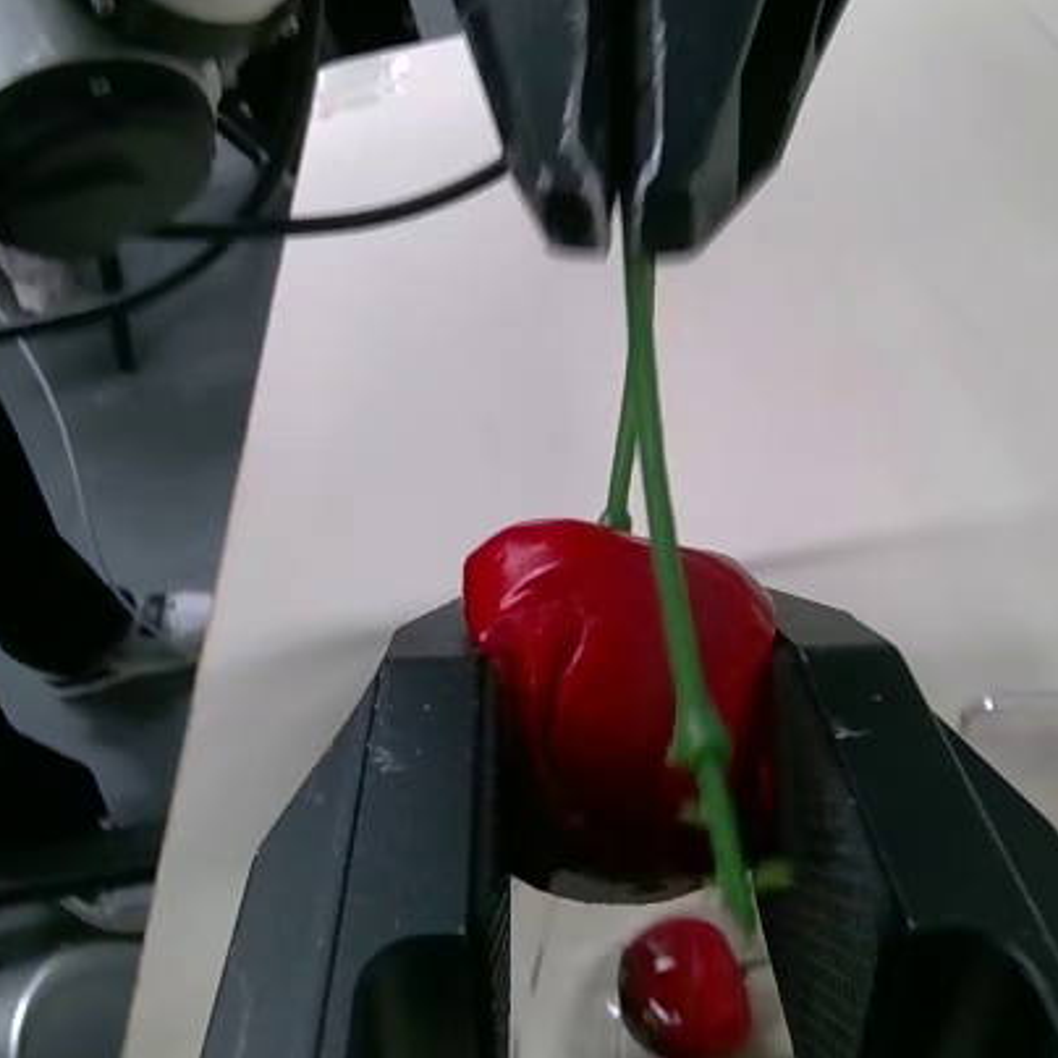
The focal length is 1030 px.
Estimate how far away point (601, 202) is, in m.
0.07
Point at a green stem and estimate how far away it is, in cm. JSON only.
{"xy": [697, 731], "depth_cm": 7.2}
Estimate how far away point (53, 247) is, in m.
0.26
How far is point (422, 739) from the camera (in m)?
0.07
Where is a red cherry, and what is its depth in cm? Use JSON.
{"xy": [687, 1009], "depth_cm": 23.0}
